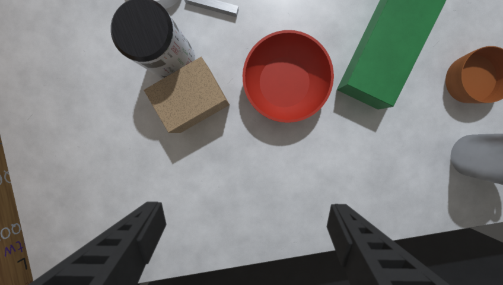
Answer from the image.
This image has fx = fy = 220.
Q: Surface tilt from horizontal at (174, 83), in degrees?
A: 0
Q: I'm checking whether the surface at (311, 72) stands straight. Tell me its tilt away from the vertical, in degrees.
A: 55
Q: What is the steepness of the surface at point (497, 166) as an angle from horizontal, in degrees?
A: 89
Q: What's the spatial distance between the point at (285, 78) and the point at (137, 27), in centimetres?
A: 22
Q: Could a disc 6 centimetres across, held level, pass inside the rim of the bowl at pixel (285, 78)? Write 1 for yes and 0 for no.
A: 1
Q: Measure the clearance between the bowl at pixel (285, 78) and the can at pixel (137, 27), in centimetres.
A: 8
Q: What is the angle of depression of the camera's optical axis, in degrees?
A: 87
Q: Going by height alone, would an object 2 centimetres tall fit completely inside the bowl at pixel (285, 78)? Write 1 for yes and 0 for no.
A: 1
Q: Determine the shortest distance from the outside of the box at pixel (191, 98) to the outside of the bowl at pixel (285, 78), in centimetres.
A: 3
